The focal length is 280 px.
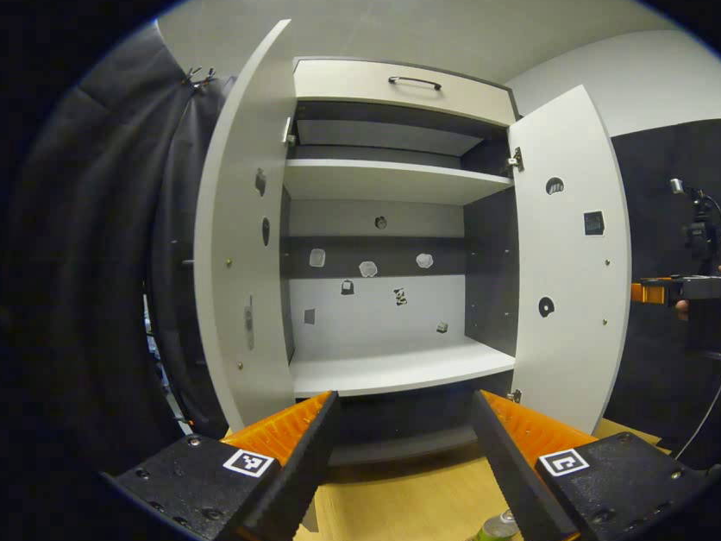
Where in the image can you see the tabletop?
[391,504]

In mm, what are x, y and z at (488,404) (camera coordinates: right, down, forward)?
(63, 79, 115)

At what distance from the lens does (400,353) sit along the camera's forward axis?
62.4cm

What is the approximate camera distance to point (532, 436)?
0.078m

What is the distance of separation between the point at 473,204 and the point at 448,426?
641mm

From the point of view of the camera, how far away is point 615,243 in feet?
0.839

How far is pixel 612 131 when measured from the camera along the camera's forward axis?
0.893 meters

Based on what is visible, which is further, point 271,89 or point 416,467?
point 416,467

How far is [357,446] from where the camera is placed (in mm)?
465

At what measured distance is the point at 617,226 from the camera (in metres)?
0.249

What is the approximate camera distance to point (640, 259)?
0.650m

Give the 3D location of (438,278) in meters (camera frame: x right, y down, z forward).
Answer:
(0.213, 0.024, 0.732)

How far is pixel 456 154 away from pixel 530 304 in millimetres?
536

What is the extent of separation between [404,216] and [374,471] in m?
0.747

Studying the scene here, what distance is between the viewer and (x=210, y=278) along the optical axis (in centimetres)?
16.7

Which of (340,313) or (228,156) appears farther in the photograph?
(340,313)

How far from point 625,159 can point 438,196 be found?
1219 mm

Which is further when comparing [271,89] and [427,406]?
[427,406]
